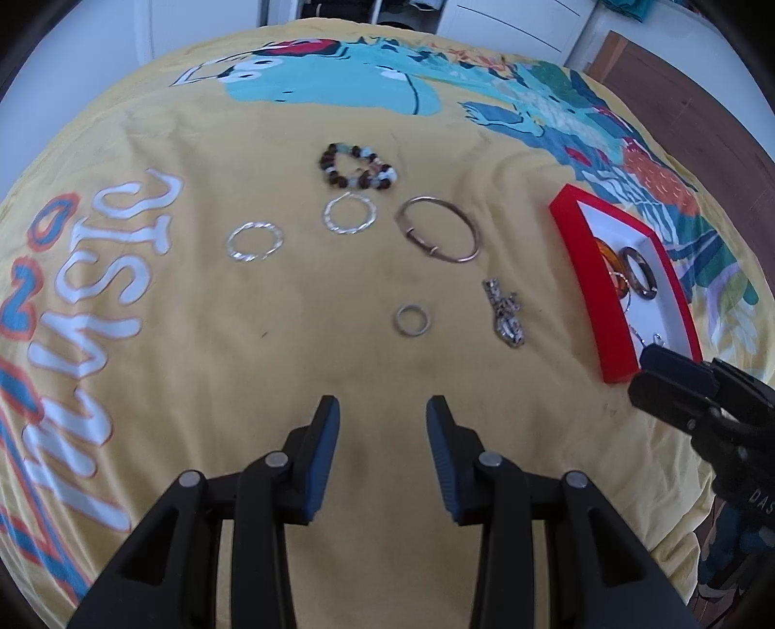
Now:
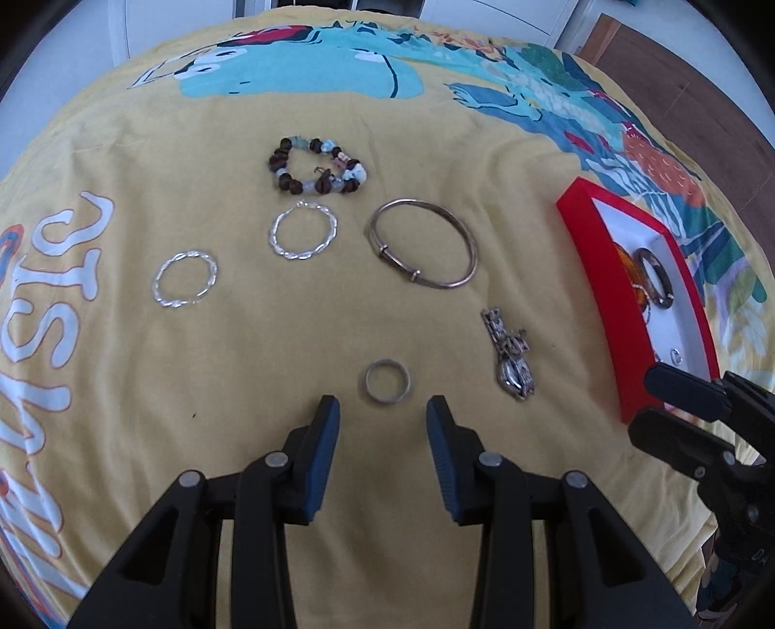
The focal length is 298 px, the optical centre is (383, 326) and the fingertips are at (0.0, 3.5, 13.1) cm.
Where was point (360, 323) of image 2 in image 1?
[392, 281]
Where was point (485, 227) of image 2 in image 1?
[487, 221]
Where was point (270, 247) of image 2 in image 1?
[323, 224]
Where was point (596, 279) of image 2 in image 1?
[580, 266]
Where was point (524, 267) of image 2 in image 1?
[519, 252]
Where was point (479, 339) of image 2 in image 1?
[481, 300]
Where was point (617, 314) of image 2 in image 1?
[597, 295]
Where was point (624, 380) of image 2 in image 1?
[604, 347]
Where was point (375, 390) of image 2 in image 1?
[404, 324]
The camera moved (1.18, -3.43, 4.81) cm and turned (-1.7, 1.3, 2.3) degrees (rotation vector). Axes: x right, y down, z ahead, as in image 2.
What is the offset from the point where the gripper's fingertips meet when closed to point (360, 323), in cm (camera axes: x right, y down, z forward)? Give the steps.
In image 1: (392, 281)
Lens distortion: small
Corrected for the turn = (392, 281) rotated by (1.7, -1.3, -2.3) degrees = (383, 272)
Shift in y = 272 − 323 = -51 px
Pixels from centre = 272 − 326 = -54 px
Depth = (focal length × move down − pixels from centre × move ahead) ÷ shift = (298 × (-3.43) − (-54) × 4.81) ÷ (-51) = (-1022.14 − (-259.74)) ÷ (-51) = -762.4 ÷ (-51) = 14.9 cm
Right of the camera = (x − centre x) × depth ÷ focal length = (360 − 383) × 14.9 ÷ 298 = -1.1 cm
Down from the camera = (y − centre y) × depth ÷ focal length = (323 − 326) × 14.9 ÷ 298 = -0.2 cm
From the fingertips = (right, down, depth) − fingertips = (-1.1, -0.2, 14.9) − (0.0, 3.5, 13.1) = (-1.1, -3.7, 1.8) cm
Between the fingers? no
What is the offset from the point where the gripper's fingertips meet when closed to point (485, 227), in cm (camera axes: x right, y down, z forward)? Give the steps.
In image 1: (487, 221)
Lens distortion: too large to triangulate
Depth by eye ≈ 18.9 cm
Right of the camera ≈ 7.0 cm
Down from the camera ≈ -6.8 cm
From the fingertips = (right, down, depth) − fingertips = (7.0, -6.8, 18.9) − (0.0, 3.5, 13.1) = (7.0, -10.3, 5.8) cm
Between the fingers? no
